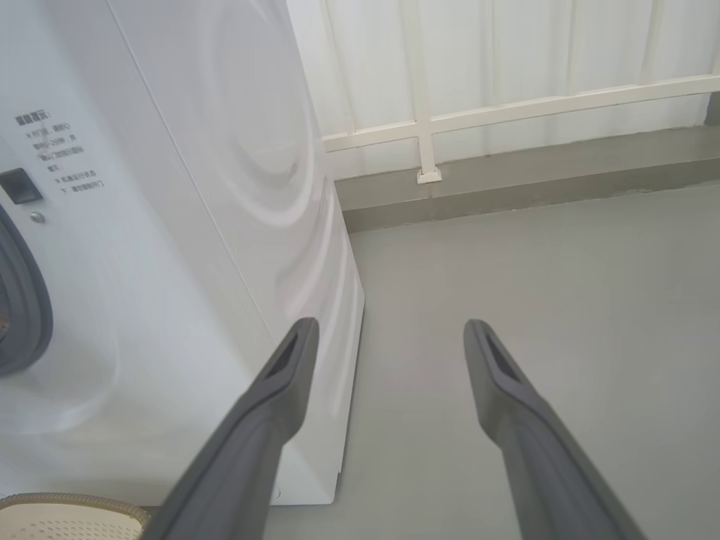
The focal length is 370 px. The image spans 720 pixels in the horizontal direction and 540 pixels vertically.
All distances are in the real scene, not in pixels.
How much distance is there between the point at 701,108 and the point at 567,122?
0.394 metres

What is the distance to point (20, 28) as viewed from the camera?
0.184 metres

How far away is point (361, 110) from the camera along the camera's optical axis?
45.20 inches

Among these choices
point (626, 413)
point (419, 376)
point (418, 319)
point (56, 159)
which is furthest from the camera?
point (418, 319)

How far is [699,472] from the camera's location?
0.397m

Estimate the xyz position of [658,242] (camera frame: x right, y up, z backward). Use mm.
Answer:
(662, 62, -780)

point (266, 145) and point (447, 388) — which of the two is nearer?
point (266, 145)

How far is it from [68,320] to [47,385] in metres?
0.120

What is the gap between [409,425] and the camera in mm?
551

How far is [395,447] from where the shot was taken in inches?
20.76

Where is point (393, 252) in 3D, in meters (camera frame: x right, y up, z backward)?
(0.088, 0.047, -0.995)

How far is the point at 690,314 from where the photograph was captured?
1.963 feet

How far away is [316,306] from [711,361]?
605 mm

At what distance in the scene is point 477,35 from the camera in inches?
39.33

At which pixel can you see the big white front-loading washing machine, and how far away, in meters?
[201, 224], 0.277 meters

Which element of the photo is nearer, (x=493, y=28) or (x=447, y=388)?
(x=447, y=388)

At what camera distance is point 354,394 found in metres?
0.626

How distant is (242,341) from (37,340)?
20.2cm
